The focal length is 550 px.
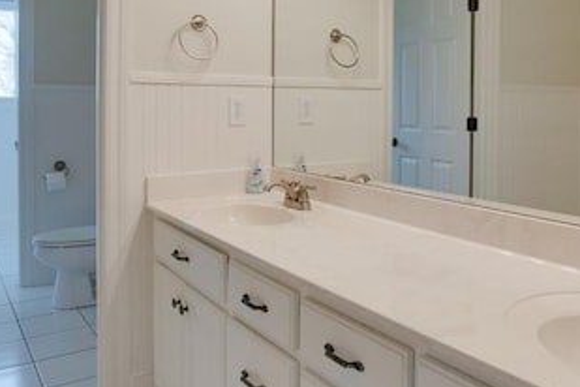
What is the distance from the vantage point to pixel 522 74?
140 centimetres

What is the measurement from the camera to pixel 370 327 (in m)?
1.05

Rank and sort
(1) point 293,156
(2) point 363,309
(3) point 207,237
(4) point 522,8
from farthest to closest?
(1) point 293,156
(3) point 207,237
(4) point 522,8
(2) point 363,309

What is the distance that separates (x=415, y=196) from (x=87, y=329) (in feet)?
6.54

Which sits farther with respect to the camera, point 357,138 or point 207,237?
point 357,138

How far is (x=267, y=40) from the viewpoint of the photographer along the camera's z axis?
225 centimetres

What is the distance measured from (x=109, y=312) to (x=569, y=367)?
169 cm

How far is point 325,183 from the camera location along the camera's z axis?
2098 mm

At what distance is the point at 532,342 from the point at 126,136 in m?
1.57

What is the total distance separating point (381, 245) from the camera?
1486mm

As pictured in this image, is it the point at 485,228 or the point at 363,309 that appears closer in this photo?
the point at 363,309

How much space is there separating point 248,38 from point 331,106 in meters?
0.45

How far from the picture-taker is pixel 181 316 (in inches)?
73.3

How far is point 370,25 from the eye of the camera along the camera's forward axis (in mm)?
1926

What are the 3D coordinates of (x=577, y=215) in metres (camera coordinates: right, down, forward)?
(0.69, 0.05, 1.27)

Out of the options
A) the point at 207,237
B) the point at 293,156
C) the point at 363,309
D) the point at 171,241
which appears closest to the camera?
the point at 363,309

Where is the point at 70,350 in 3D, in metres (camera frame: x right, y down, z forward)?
(-0.98, 0.69, 2.75)

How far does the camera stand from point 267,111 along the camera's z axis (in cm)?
231

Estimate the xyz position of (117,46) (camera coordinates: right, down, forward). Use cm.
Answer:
(-60, -53, 195)

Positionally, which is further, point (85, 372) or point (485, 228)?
point (85, 372)

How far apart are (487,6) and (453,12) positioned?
0.14 metres

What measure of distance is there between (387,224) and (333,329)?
67 centimetres

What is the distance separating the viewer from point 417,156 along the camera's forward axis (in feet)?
5.82
